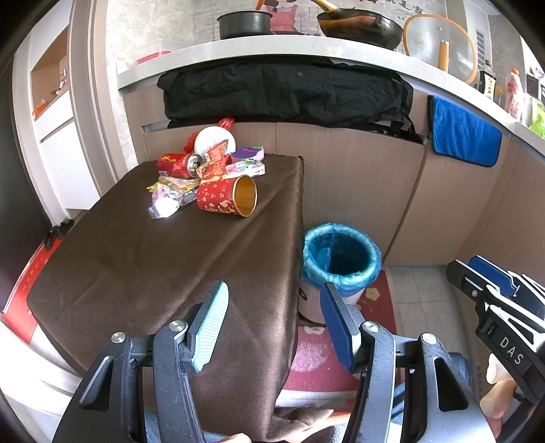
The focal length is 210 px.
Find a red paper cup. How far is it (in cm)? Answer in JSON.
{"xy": [226, 200], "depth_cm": 29.3}
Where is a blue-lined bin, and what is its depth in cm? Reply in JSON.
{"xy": [340, 256], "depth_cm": 67.3}
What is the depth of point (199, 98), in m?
0.437
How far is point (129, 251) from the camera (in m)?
0.272
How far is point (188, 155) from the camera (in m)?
0.395
